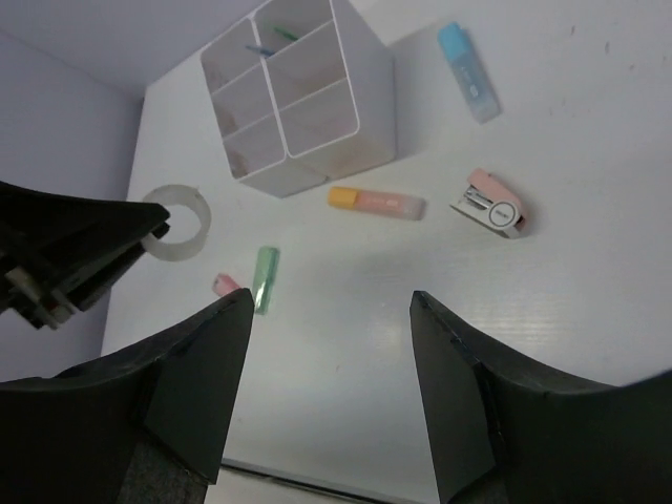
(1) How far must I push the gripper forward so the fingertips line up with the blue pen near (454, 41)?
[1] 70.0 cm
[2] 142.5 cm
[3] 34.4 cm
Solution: [3] 34.4 cm
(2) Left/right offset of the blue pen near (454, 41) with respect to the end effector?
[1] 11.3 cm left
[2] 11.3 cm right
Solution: [2] 11.3 cm right
